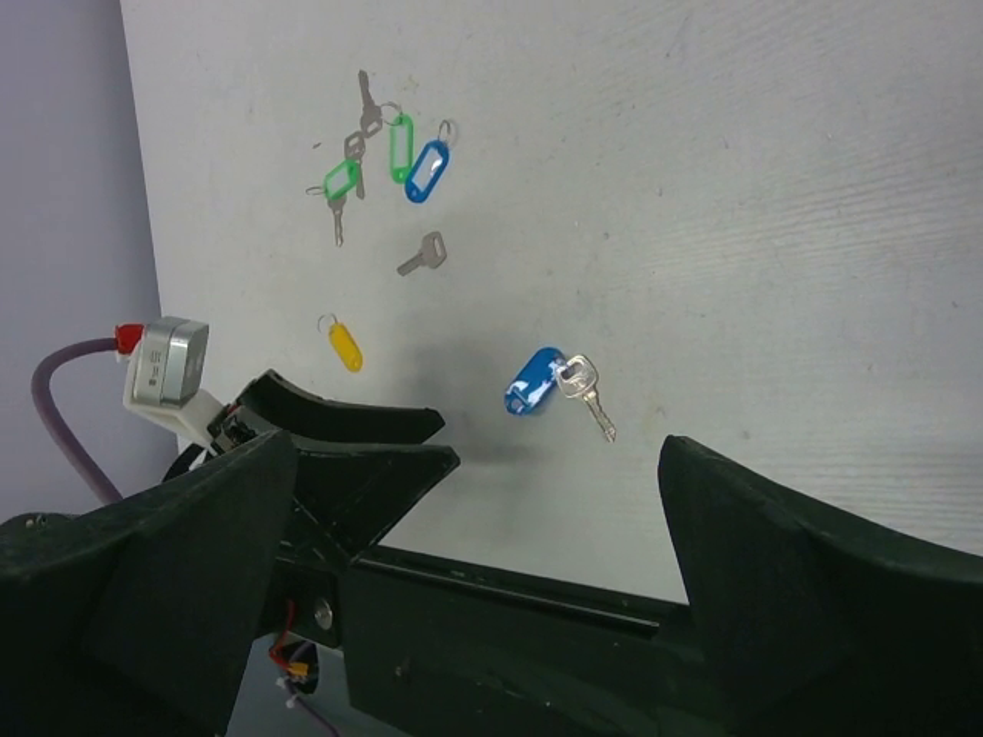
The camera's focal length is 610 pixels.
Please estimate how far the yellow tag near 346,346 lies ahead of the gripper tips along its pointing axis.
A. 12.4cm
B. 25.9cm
B
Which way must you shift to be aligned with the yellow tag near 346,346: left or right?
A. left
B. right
A
